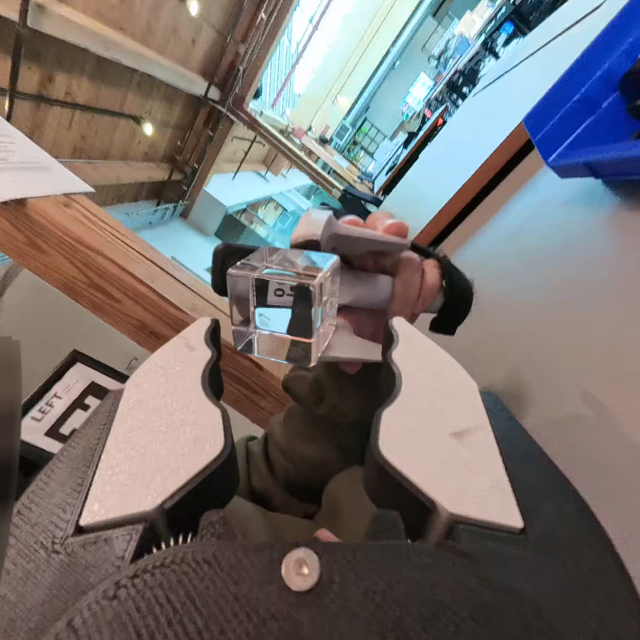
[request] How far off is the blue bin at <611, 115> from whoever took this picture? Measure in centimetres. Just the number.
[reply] 35.6
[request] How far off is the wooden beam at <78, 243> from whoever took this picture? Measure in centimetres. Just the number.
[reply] 73.6
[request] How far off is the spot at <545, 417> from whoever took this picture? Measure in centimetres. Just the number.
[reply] 23.4
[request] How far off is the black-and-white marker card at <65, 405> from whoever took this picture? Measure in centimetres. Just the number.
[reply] 69.1
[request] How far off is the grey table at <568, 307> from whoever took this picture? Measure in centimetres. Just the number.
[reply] 28.8
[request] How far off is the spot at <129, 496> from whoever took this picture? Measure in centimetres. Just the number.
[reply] 6.0
